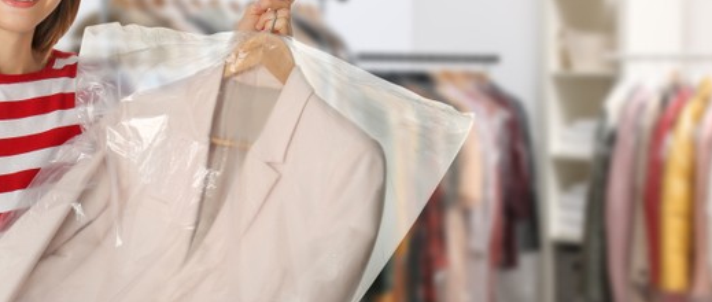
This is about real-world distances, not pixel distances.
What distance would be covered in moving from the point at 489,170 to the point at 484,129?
13cm

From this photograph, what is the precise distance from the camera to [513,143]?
3.62m

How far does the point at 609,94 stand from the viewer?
3.80 meters

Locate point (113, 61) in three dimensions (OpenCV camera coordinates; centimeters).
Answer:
(-24, -9, 107)

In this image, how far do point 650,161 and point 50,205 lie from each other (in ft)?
7.98

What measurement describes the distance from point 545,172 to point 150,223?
294 cm

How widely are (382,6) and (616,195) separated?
135 centimetres

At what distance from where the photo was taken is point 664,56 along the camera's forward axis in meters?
3.32

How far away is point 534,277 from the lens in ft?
13.2

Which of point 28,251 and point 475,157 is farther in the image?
point 475,157

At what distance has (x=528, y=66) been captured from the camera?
418cm

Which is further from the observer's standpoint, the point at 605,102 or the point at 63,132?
the point at 605,102

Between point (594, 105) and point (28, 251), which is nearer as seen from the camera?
point (28, 251)

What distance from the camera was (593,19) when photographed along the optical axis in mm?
3859

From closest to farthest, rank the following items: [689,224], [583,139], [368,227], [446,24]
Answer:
[368,227] < [689,224] < [583,139] < [446,24]

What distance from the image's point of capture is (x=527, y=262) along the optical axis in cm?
389

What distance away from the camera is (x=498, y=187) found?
3553mm

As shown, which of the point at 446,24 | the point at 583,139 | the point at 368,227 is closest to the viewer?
the point at 368,227

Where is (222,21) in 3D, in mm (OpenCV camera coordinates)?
(-343, -335, 2829)

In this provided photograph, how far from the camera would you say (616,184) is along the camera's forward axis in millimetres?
3245

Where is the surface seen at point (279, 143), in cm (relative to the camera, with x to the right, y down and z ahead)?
(-7, -1, 100)

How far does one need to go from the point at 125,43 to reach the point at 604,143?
8.06 feet

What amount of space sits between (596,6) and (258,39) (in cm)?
297
